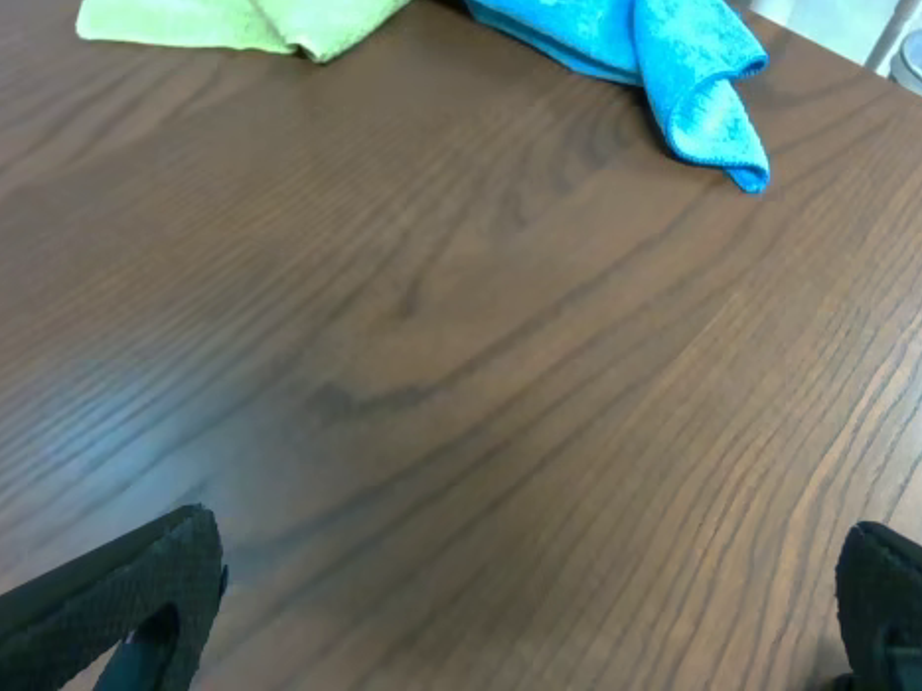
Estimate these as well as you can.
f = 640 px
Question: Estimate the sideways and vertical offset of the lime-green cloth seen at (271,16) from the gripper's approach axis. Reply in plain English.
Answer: It's 148 mm to the left and 85 mm up.

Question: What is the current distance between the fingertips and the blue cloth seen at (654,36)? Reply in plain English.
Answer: The gap is 324 mm.

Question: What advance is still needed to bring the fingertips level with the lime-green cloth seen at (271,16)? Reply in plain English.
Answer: About 330 mm along the axis.

